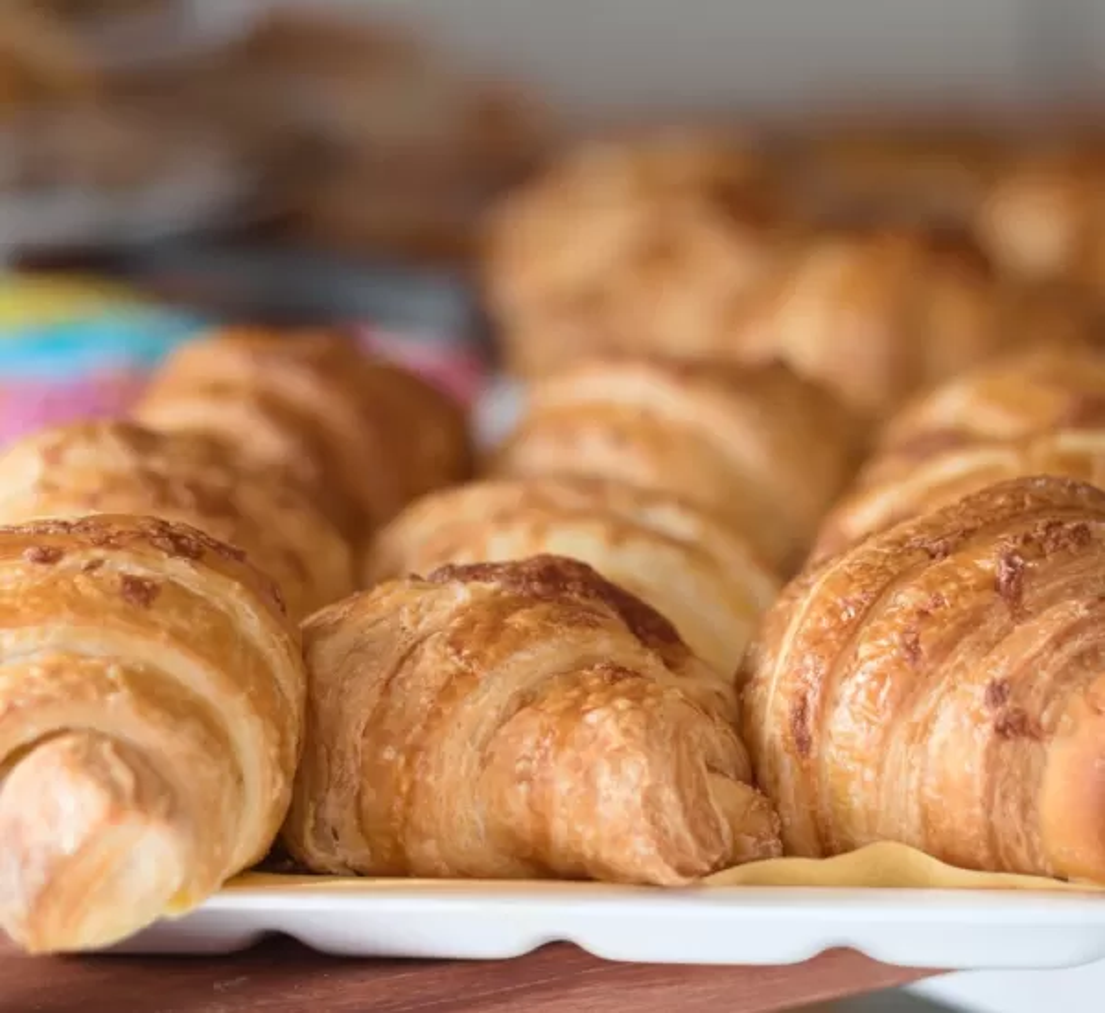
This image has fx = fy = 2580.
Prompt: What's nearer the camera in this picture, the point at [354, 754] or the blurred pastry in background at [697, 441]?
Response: point at [354, 754]

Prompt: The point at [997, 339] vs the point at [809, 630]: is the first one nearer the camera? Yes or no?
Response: No.

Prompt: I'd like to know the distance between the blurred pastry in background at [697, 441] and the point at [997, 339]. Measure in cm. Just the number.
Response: 19.7

